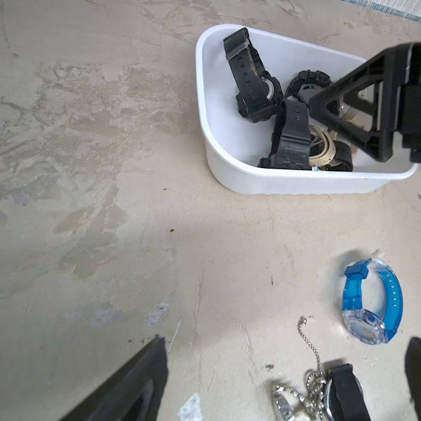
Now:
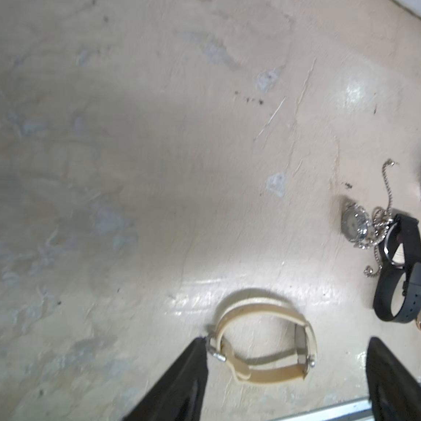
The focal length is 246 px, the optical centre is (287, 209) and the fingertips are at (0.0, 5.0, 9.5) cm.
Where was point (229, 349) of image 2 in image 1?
out of view
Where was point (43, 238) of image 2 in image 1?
out of view
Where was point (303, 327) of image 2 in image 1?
out of view
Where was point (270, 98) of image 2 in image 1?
[166, 327]
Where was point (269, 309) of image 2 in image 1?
out of view
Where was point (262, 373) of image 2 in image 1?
out of view
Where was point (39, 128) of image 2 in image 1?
out of view
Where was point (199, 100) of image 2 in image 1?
[91, 369]
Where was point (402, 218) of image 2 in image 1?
[334, 373]
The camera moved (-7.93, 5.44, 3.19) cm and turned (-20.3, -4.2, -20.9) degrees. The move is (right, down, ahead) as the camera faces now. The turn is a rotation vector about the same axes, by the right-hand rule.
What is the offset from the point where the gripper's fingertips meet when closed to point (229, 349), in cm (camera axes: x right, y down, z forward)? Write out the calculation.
In image 1: out of view, so can't triangulate
Depth ≈ 17.1 cm
Right of the camera ≈ -4.0 cm
Down from the camera ≈ 9.2 cm
Offset = (right, down, depth) − fingertips = (-4.0, 9.2, 17.1) − (0.0, 5.0, 9.5) = (-4.0, 4.2, 7.6) cm
Between the fingers? no
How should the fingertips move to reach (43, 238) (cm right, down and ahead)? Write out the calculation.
In image 1: out of view, so can't triangulate
Depth ≈ 13.8 cm
Right of the camera = (x − centre x) × depth / focal length = (43 − 287) × 13.8 / 246 = -13.7 cm
Down from the camera = (y − centre y) × depth / focal length = (238 − 209) × 13.8 / 246 = 1.6 cm
Offset = (right, down, depth) − fingertips = (-13.7, 1.6, 13.8) − (0.0, 5.0, 9.5) = (-13.7, -3.4, 4.3) cm
Between the fingers? no
